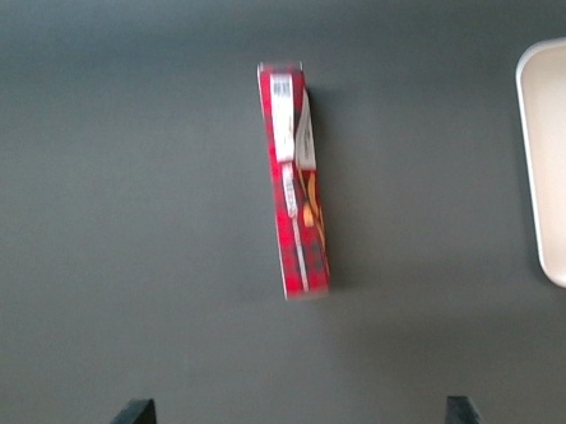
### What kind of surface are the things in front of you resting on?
They are on a plain, smooth grey surface.

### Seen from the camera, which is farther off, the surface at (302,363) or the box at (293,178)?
The surface at (302,363).

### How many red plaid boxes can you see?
Just one

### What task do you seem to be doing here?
Probably picking up the red box

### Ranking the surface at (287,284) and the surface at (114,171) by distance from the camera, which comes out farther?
The surface at (114,171).

